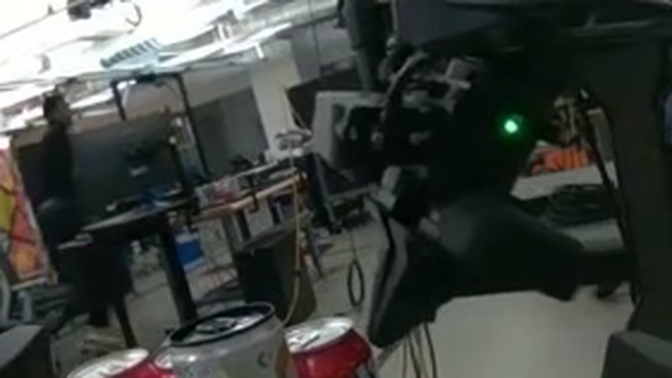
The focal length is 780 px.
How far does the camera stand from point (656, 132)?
0.599 meters

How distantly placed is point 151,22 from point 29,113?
1063 mm

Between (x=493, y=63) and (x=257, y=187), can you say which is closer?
(x=493, y=63)

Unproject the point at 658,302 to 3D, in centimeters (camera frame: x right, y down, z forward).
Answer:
(24.1, 8.6, 60.3)

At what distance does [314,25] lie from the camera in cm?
532.0

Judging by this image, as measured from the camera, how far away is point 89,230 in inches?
171.77

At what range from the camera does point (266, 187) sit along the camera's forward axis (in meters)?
5.141

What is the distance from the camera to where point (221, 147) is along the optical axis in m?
5.265

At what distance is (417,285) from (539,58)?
0.129 m

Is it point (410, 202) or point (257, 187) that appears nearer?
point (410, 202)

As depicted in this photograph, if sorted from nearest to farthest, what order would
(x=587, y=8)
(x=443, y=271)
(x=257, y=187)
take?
(x=587, y=8) < (x=443, y=271) < (x=257, y=187)

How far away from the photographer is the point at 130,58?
17.183 feet

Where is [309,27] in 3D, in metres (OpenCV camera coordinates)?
(-0.196, -1.090, 5.319)

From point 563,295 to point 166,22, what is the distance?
5.182m

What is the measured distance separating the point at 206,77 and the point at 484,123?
5022 mm

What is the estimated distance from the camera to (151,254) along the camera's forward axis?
15.865ft

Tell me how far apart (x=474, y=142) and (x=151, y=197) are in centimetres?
431.3

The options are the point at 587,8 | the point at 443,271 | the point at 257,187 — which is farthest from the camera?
the point at 257,187

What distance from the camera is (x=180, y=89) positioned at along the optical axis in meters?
5.228

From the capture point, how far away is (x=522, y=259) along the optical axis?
0.337 m

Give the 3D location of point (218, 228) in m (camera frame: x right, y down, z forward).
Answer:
(-0.773, 0.258, 4.984)

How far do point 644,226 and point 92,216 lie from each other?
13.567 feet
